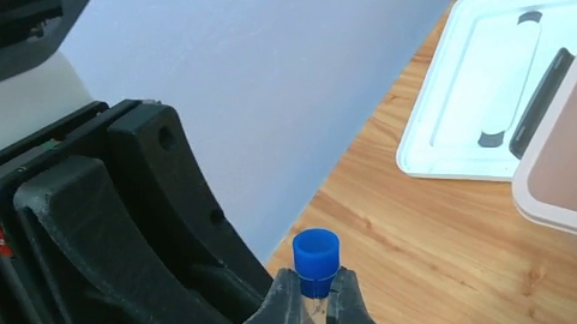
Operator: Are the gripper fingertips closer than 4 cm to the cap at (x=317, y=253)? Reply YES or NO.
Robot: YES
